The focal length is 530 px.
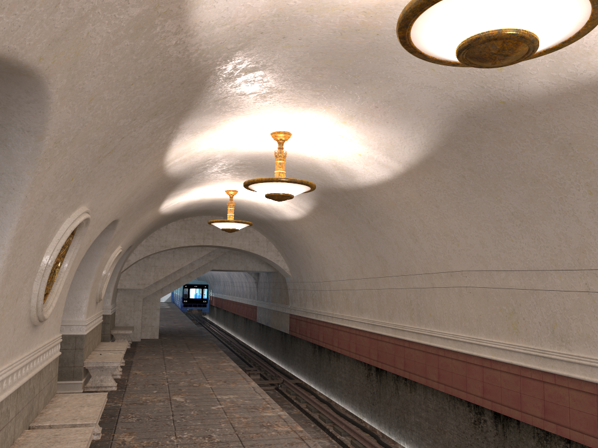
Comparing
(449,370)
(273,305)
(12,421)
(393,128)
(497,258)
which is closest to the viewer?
(12,421)

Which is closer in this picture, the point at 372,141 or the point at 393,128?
the point at 393,128

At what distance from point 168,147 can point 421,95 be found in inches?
117

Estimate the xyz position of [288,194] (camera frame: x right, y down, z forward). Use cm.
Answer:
(-14, -41, 719)

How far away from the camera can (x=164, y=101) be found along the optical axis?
4534 millimetres

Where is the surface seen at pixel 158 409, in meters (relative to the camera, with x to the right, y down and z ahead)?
(-2.12, 2.80, 8.00)

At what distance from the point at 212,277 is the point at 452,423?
106 feet

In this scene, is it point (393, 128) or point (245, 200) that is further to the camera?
point (245, 200)

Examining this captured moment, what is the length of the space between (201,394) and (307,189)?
431 centimetres

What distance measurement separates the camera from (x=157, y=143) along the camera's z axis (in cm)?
579

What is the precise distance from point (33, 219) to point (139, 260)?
513 inches

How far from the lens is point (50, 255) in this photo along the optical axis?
4716 millimetres

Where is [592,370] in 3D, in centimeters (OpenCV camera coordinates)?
(307, 154, 556)

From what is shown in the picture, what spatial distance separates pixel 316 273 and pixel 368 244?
13.7 feet

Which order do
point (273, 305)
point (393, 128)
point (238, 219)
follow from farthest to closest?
1. point (273, 305)
2. point (238, 219)
3. point (393, 128)

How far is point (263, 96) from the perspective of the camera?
19.0ft

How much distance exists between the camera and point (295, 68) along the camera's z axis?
509 cm

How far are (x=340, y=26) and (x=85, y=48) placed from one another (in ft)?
7.44

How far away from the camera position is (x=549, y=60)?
4219 millimetres

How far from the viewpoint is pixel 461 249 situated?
296 inches

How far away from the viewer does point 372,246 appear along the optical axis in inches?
406

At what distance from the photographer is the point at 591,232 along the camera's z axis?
5.29 m

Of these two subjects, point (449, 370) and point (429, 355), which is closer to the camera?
point (449, 370)
